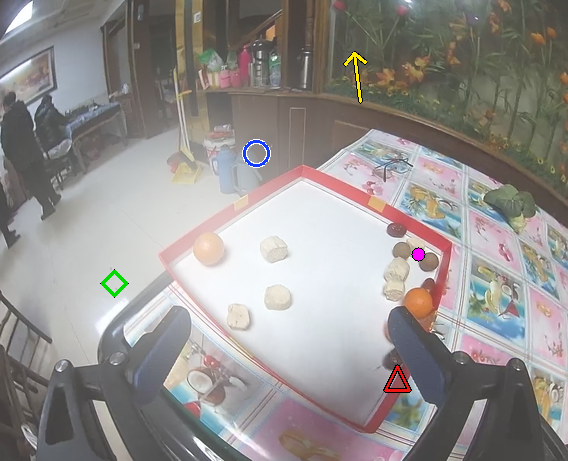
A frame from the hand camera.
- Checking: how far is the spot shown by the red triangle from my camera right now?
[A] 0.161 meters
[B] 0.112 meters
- A
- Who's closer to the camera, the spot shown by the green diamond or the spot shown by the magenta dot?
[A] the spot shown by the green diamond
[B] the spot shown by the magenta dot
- B
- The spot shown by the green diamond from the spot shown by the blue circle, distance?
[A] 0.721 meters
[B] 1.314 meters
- B
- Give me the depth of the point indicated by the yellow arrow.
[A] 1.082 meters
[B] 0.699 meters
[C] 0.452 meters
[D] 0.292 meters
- A
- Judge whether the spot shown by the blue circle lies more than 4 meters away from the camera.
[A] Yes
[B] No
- B
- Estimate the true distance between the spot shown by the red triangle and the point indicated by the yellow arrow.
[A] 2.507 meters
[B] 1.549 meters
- B
